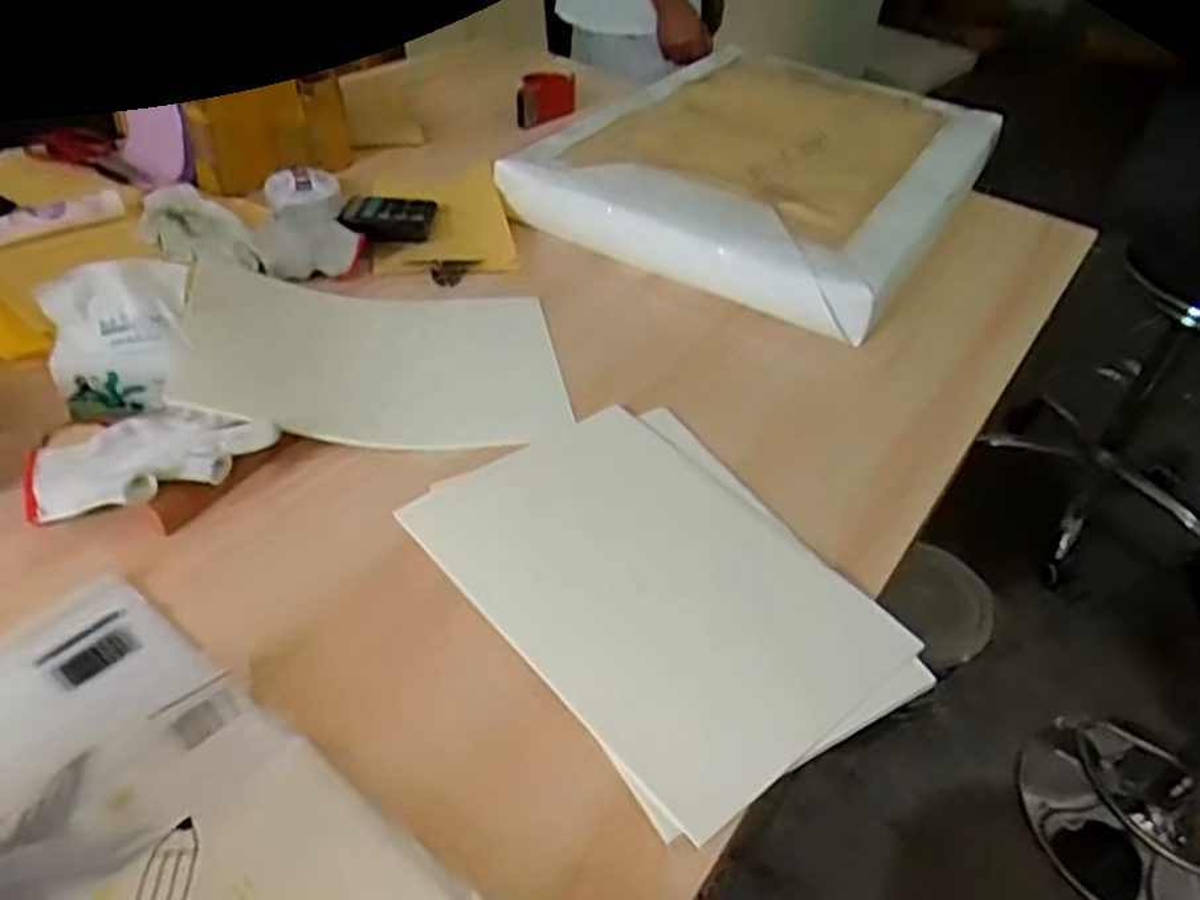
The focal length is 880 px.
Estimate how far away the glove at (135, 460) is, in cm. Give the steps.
Edges: (22, 489), (277, 427)
Physical span ≈ 22.1 cm
Apparent span = √((277 − 22)² + (489 − 427)²) = 262 px
Distance = focal length × physical span / apparent span = 880 × 22.1 / 262 = 74.2 cm
